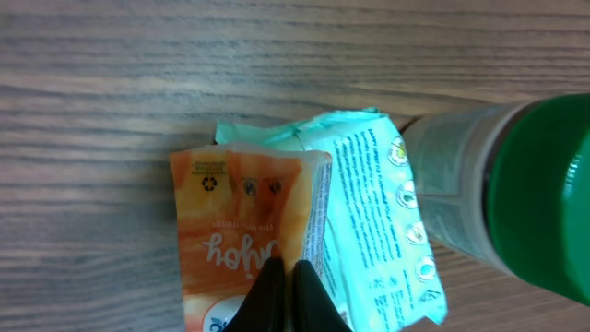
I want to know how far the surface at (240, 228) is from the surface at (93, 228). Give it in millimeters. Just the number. 68
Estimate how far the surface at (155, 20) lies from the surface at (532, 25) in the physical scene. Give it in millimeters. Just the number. 205
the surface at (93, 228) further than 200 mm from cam No.
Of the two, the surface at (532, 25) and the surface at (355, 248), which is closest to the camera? surface at (355, 248)
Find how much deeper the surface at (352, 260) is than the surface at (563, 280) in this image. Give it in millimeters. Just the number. 42
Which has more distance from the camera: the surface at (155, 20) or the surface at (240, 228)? surface at (155, 20)
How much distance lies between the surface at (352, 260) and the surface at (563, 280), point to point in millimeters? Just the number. 68
